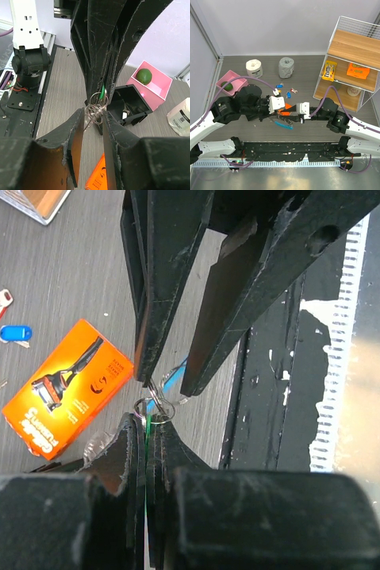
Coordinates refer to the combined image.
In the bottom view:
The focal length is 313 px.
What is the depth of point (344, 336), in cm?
39.8
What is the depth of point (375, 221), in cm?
39.9
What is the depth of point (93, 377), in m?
0.417
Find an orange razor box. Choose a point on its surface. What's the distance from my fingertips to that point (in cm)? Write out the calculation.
Where the fingertips would meet: at (148, 420), depth ≈ 14.9 cm
Orange razor box: at (68, 389), depth ≈ 42.2 cm
Ahead = object depth − fingertip depth = 42.2 − 14.9 = 27.3 cm
Right of the fingertips ≈ -11.4 cm
Down from the fingertips ≈ -0.8 cm
Straight-line distance = √(ahead² + right² + down²) = √(27.3² + (-11.4)² + (-0.8)²) = 29.6 cm
